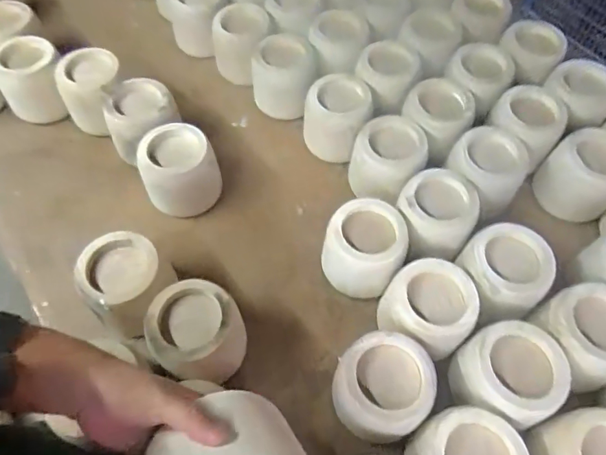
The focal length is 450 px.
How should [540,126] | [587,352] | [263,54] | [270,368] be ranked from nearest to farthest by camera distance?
1. [587,352]
2. [270,368]
3. [540,126]
4. [263,54]

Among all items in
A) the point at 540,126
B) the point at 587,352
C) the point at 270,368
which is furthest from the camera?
the point at 540,126

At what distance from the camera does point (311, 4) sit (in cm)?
100.5

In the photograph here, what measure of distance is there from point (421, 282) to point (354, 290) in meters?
0.114

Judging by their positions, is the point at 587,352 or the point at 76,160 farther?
the point at 76,160

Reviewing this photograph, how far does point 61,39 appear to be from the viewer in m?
1.097

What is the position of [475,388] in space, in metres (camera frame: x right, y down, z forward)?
(0.230, 0.214, 0.604)

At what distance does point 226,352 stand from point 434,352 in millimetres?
312

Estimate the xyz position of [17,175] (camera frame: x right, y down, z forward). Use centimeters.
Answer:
(-57.6, -10.5, 91.5)

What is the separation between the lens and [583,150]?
0.760 meters

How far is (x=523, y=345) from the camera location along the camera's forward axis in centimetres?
62.0

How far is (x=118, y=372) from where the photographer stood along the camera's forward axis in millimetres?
392

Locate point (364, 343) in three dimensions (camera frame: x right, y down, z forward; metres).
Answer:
(0.084, 0.158, 0.620)

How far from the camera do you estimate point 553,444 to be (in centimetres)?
56.3

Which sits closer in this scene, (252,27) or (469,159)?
(469,159)

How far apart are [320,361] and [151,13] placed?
92.3 cm

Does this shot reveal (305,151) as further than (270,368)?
Yes

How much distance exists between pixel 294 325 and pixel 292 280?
75mm

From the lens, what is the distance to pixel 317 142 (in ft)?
2.854

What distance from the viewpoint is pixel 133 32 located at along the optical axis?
109.3 centimetres

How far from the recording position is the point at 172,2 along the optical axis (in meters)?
1.034

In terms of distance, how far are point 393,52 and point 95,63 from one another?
1.913 feet

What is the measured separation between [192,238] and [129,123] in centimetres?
23.3
